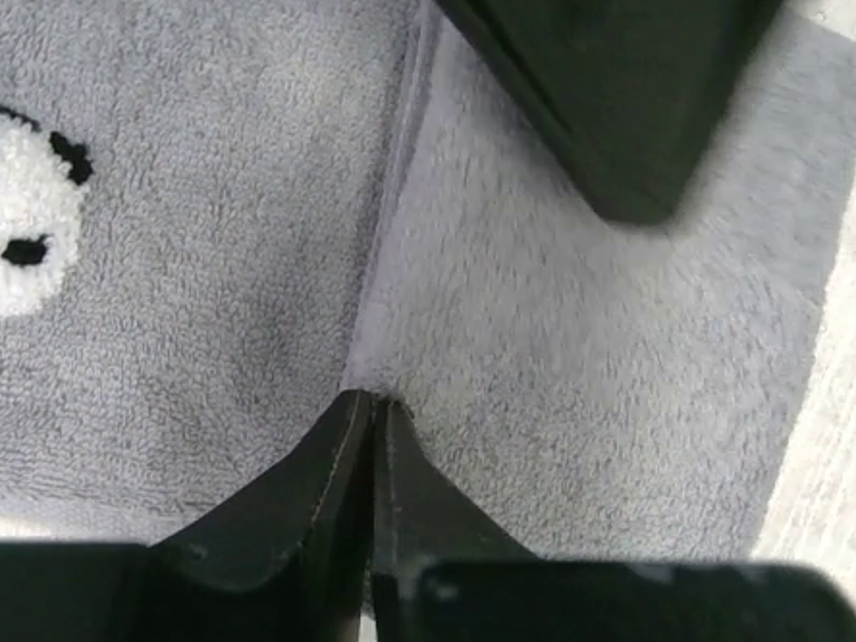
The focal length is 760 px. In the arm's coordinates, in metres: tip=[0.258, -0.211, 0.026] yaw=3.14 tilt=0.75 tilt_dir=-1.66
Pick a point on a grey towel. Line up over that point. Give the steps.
Grey towel: pixel (317, 205)
Where the gripper would land: (369, 398)
Gap right in the picture ≈ -0.011 m
Gap up in the picture ≈ 0.041 m
Picture right, in the arm's axes = (cos(yaw), sin(yaw)) = (cos(3.14), sin(3.14)) = (-1.000, 0.002)
Picture up, in the arm's axes = (-sin(yaw), cos(yaw)) = (-0.002, -1.000)
Move = gap right * picture right + gap up * picture up = -0.011 * (-1.000, 0.002) + 0.041 * (-0.002, -1.000) = (0.011, -0.041) m
New position = tip + move = (0.258, -0.211) + (0.011, -0.041) = (0.269, -0.252) m
Length of the move = sqrt(0.011^2 + (-0.041)^2) = 0.042 m
Lined up to begin with (within 0.02 m)? 0.042 >= 0.02, so no
